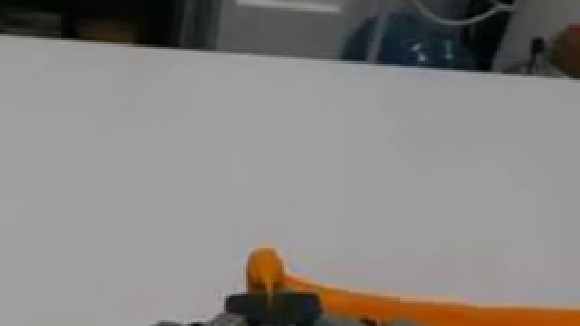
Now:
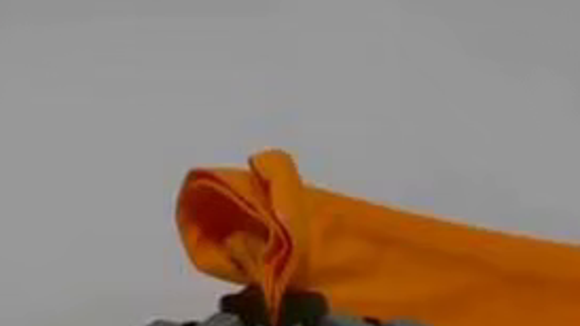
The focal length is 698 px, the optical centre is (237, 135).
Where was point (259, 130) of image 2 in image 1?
out of view
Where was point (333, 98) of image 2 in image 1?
[75, 287]
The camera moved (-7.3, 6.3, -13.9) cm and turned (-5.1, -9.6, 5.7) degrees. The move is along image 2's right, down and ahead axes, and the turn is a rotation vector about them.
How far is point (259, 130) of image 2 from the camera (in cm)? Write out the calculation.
In image 1: out of view, so can't triangulate
Estimated depth: about 41.1 cm
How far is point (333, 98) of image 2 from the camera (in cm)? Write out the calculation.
In image 1: (75, 287)
Lens distortion: small
Without the rotation = (75, 287) rotated by (5.1, 9.6, -5.7) degrees = (208, 229)
Disparity in y = 229 - 98 = 131 px
Pixels from centre = 229 - 135 = 94 px
Depth = (focal length * move down - pixels from centre * move ahead) / disparity = (698 * 6.3 - 94 * (-13.9)) / 131 = (4397.4 - (-1306.6)) / 131 = 5704 / 131 = 43.5 cm
